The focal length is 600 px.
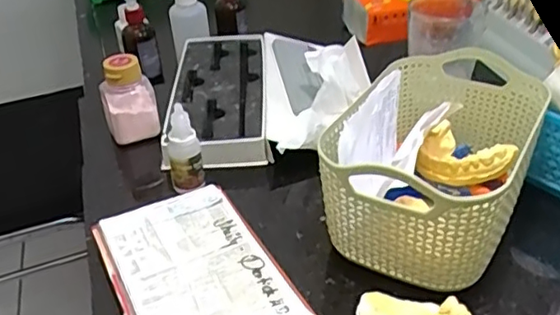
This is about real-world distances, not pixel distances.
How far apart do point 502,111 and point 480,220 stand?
5.78 inches

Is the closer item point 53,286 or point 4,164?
point 4,164

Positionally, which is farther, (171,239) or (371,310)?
(171,239)

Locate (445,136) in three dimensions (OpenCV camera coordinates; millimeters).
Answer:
(125, -15, 447)

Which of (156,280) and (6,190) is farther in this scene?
(6,190)

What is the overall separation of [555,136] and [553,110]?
0.02 m

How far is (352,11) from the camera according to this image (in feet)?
2.76

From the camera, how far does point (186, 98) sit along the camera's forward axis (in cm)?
54.6

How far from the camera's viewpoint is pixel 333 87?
19.05 inches

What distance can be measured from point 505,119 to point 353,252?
0.534 feet

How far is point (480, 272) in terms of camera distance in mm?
364

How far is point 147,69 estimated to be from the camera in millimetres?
765

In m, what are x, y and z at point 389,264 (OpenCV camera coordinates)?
(0.067, 0.066, 0.365)

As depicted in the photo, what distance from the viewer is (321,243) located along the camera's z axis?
1.345 feet

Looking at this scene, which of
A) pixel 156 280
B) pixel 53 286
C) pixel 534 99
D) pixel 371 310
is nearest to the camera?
pixel 371 310

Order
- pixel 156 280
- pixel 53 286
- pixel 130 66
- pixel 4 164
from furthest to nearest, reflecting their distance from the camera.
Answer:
1. pixel 53 286
2. pixel 4 164
3. pixel 130 66
4. pixel 156 280

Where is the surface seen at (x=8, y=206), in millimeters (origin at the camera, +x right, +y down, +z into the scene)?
(-498, 89, 1096)

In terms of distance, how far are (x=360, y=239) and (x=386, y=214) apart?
1.32 inches

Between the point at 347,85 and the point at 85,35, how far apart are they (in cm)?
64.5

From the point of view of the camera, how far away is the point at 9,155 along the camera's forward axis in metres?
1.07

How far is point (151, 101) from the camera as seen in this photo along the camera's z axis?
1.699ft

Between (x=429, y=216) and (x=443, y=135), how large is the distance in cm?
13.9

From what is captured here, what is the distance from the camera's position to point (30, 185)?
109.7 centimetres
